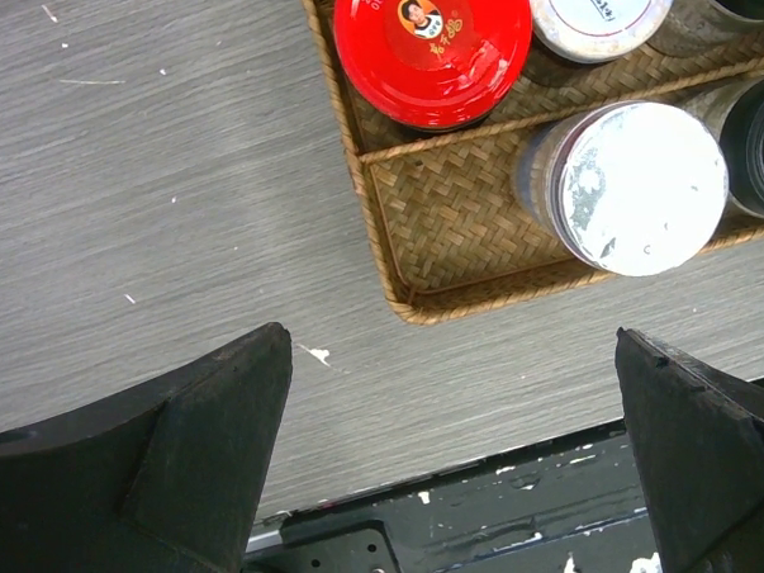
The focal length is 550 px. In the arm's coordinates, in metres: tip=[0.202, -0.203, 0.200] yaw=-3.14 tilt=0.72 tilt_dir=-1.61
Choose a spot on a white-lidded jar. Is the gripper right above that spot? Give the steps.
White-lidded jar: at (620, 176)
Going straight down, the gripper lands at: (446, 254)
Gap right in the picture ≈ 0.055 m
Gap up in the picture ≈ 0.044 m
Picture right, in the arm's axes = (cos(yaw), sin(yaw)) = (cos(-3.14), sin(-3.14)) = (-1.000, -0.002)
Picture up, in the arm's axes = (-sin(yaw), cos(yaw)) = (0.002, -1.000)
Move = gap right × picture right + gap up × picture up = 0.055 × (-1.000, -0.002) + 0.044 × (0.002, -1.000) = (-0.055, -0.044) m
New position = tip + move = (0.202, -0.203) + (-0.055, -0.044) = (0.147, -0.247) m
Length of the move = √((-0.055)² + (-0.044)²) = 0.070 m
Lined up (within 0.02 m)? 0.070 ≥ 0.02, so no
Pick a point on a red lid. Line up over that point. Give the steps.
Red lid: at (432, 20)
Going straight down, the gripper lands at: (446, 254)
Gap right in the picture ≈ -0.005 m
Gap up in the picture ≈ 0.095 m
Picture right, in the arm's axes = (cos(yaw), sin(yaw)) = (cos(-3.14), sin(-3.14)) = (-1.000, -0.002)
Picture up, in the arm's axes = (-sin(yaw), cos(yaw)) = (0.002, -1.000)
Move = gap right × picture right + gap up × picture up = -0.005 × (-1.000, -0.002) + 0.095 × (0.002, -1.000) = (0.005, -0.095) m
New position = tip + move = (0.202, -0.203) + (0.005, -0.095) = (0.207, -0.298) m
Length of the move = √(0.005² + (-0.095)²) = 0.095 m
Lined up before moving (within 0.02 m)? 0.095 ≥ 0.02, so no
